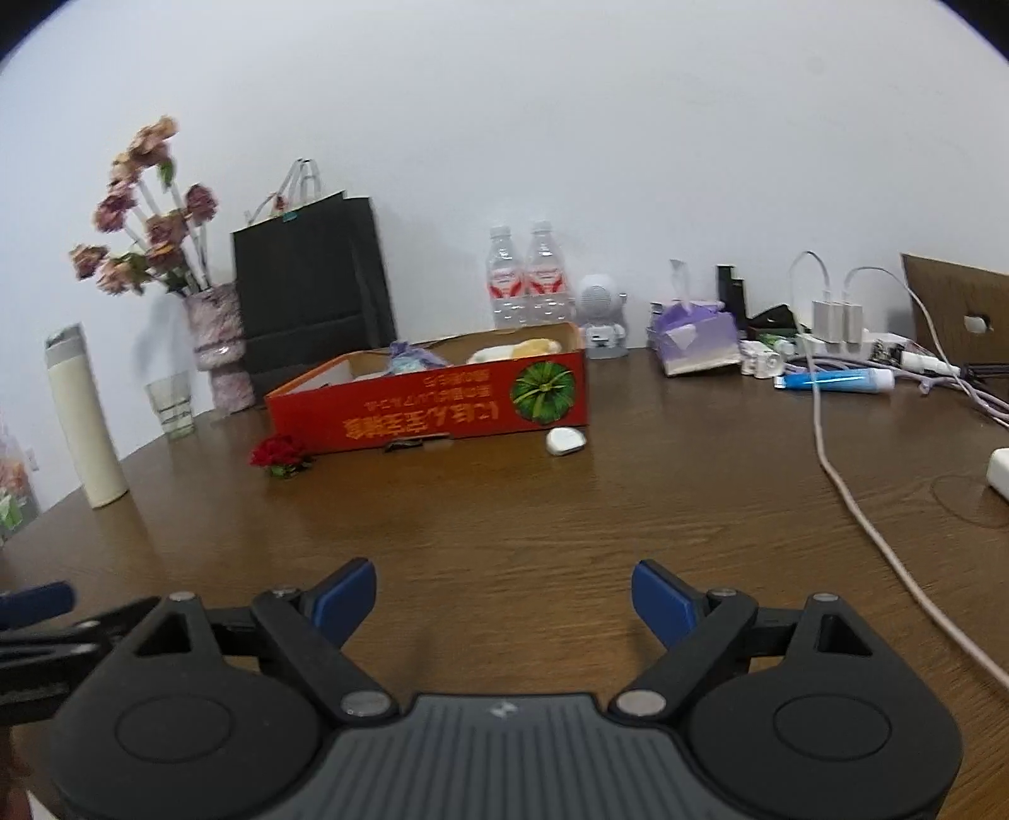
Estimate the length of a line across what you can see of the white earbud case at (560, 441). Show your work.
Physical size ≈ 3.3 cm
Edge pixels: (545, 441), (586, 441)
Size in pixels = 586 − 545 = 41 px
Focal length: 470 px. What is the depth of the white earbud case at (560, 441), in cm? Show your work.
Distance from the camera = focal length × physical size / size in pixels = 470 × 3.3 / 41 = 37.8 cm
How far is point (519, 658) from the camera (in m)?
0.18
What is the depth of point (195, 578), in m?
0.27
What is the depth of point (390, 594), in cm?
23.7
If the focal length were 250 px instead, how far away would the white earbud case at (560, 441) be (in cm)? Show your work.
Distance from the camera = focal length × physical size / size in pixels = 250 × 3.3 / 41 = 20.1 cm
